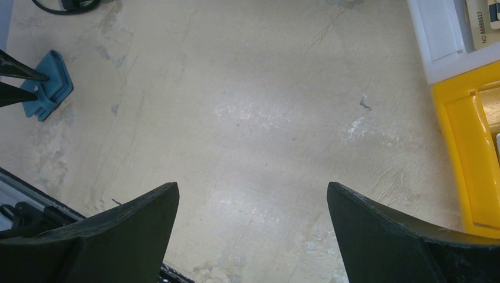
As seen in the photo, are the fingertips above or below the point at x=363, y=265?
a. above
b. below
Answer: a.
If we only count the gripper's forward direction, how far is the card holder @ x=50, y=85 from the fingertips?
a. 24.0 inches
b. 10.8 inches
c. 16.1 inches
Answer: b.
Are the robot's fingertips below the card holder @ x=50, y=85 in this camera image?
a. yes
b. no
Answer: a.
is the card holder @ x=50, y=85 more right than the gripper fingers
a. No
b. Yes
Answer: a.
